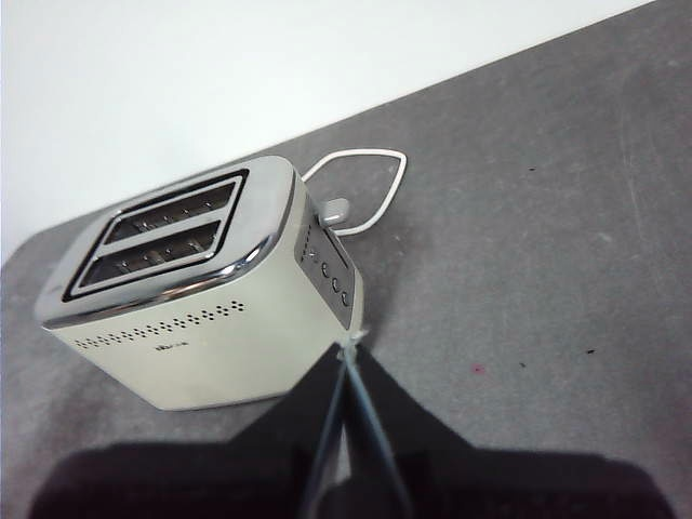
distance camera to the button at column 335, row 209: 16.8 inches
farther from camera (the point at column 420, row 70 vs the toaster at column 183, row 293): the point at column 420, row 70
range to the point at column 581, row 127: 22.6 inches
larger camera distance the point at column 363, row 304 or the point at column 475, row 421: the point at column 363, row 304
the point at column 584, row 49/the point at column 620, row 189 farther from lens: the point at column 584, row 49
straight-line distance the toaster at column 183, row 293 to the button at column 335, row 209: 5.7 inches
